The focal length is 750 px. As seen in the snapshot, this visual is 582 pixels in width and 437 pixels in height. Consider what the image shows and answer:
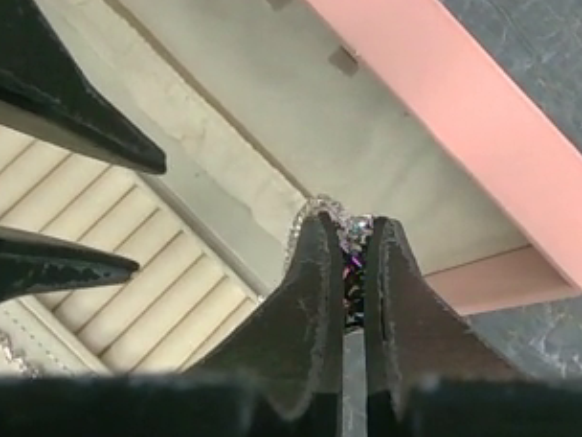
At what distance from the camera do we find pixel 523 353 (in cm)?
42.9

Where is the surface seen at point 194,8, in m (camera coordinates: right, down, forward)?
(-0.029, -0.064, 0.227)

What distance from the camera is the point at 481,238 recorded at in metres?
0.215

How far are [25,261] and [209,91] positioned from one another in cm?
14.6

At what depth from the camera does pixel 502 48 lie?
1.435 feet

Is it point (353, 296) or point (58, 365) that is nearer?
point (353, 296)

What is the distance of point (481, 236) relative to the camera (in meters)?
0.214

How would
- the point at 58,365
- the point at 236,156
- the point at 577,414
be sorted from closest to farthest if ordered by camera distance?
1. the point at 577,414
2. the point at 236,156
3. the point at 58,365

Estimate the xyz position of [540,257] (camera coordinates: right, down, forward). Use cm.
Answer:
(6.5, 1.0, 19.3)

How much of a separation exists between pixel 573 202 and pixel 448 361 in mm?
106

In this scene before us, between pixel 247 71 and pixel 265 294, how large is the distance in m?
0.118

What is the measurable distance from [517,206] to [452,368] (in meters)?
0.099

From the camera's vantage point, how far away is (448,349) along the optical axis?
0.277 feet

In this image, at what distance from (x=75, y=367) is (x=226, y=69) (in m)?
0.142

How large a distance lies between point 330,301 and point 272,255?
21.2cm

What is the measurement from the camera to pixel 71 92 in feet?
0.429

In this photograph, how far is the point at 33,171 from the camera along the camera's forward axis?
0.317 m

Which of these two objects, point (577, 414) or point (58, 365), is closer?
point (577, 414)

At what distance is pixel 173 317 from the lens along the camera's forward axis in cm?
32.5

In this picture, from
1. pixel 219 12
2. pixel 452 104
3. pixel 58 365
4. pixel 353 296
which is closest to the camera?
pixel 353 296

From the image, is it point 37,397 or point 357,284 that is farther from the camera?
point 357,284

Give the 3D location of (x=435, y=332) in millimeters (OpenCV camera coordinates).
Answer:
(17, 13, 90)

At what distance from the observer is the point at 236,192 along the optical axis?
0.293 meters
